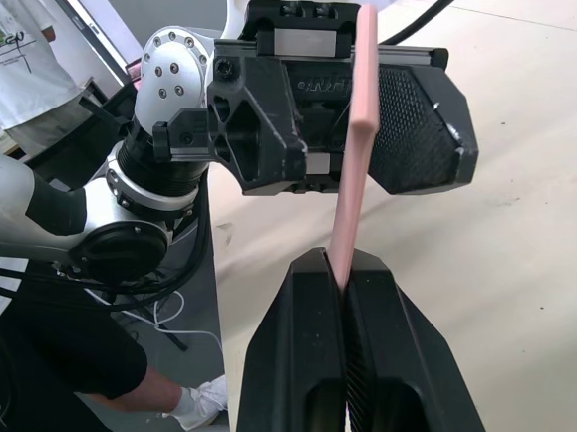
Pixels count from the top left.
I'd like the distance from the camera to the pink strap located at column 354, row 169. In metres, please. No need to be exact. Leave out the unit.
0.07
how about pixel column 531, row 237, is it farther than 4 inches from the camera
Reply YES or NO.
YES
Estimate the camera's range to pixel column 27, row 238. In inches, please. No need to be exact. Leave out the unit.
10
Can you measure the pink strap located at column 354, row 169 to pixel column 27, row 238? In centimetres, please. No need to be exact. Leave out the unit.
26
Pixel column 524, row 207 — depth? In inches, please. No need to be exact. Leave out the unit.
10
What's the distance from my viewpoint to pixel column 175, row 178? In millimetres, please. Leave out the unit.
272
